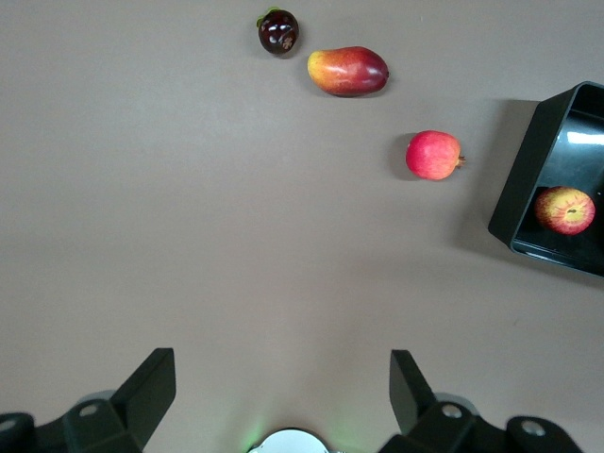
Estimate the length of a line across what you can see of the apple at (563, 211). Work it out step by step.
Real size ≈ 6.8 cm
Edge pixels: (557, 232), (571, 188)
Apparent size = √((571 - 557)² + (232 - 188)²) = 46 px
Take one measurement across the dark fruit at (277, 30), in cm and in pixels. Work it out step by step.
Real size ≈ 6.1 cm
Edge pixels: (261, 44), (294, 17)
Apparent size = √((294 - 261)² + (44 - 17)²) = 43 px
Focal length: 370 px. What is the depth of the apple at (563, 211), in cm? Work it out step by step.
Depth = focal length × real size / apparent size = 370 × 6.8 / 46 = 54.7 cm
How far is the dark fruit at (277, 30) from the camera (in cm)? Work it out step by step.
Depth = focal length × real size / apparent size = 370 × 6.1 / 43 = 52.5 cm
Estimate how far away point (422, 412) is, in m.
0.113
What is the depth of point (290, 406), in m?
0.713
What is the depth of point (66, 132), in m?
0.628
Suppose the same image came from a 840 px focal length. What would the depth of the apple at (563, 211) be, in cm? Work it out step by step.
Depth = focal length × real size / apparent size = 840 × 6.8 / 46 = 124.2 cm
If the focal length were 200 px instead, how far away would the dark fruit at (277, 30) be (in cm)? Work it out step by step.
Depth = focal length × real size / apparent size = 200 × 6.1 / 43 = 28.4 cm
